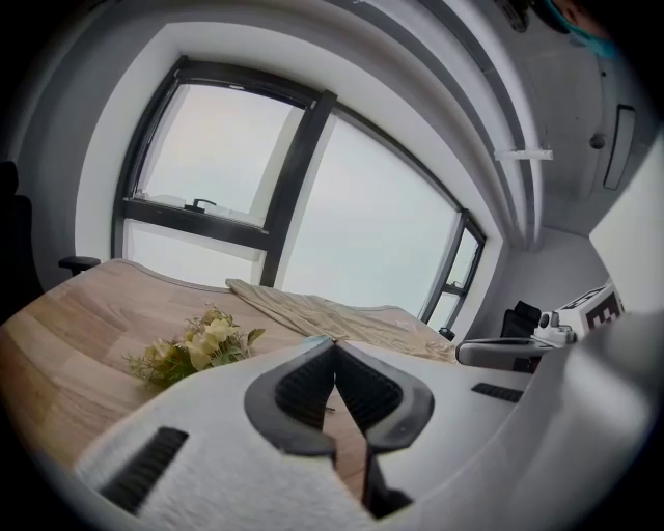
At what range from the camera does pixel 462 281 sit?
6.131 ft

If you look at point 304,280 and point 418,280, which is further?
point 418,280

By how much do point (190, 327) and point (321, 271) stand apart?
0.79 metres

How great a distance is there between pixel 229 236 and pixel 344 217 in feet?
2.19

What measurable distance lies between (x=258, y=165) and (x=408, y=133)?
907mm

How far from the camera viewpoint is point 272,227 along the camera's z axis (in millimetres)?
732

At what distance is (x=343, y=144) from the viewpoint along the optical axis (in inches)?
32.48

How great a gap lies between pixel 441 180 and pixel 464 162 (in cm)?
32.4

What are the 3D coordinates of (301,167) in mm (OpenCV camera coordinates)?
(-148, -475, 694)

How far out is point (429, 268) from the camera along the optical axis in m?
1.45

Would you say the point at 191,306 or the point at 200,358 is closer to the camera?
the point at 200,358

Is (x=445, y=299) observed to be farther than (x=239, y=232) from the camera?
Yes

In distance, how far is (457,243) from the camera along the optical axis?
1403mm

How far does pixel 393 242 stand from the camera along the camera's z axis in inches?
45.97

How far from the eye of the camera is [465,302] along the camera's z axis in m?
1.88

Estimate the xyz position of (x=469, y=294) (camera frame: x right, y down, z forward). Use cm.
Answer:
(202.5, 44.5, 184.9)

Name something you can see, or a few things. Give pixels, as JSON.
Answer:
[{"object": "umbrella", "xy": [316, 339]}]

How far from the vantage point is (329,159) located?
82.5 cm
